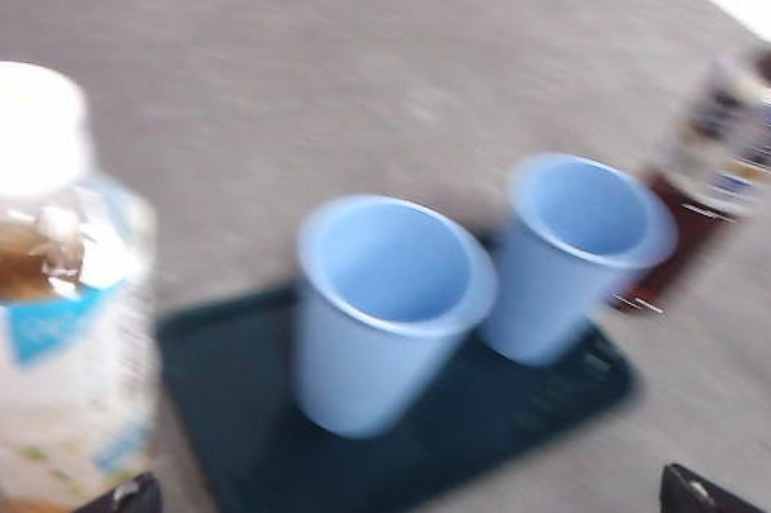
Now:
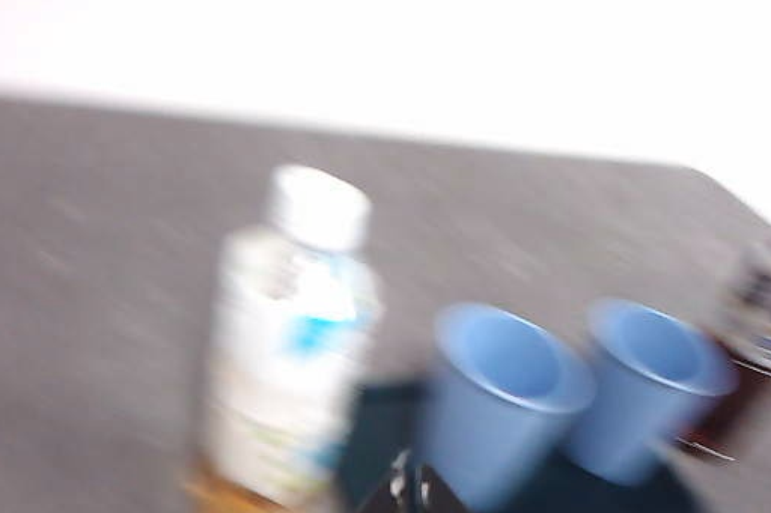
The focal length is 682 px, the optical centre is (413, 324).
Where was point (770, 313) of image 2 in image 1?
[728, 146]
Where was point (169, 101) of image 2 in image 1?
out of view
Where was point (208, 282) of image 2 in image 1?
hidden
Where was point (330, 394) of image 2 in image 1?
[126, 388]
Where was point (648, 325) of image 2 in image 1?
[574, 183]
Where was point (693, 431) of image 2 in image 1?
[631, 289]
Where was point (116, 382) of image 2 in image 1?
out of view
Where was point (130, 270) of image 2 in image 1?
out of view
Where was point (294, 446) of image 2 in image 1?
[96, 458]
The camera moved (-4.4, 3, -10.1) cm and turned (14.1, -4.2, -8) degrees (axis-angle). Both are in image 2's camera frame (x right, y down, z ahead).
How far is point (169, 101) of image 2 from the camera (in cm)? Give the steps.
In image 1: out of view, so can't triangulate
Depth ≈ 72.2 cm
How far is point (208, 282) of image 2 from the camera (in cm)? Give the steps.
In image 1: hidden, so can't triangulate
Depth ≈ 54.5 cm
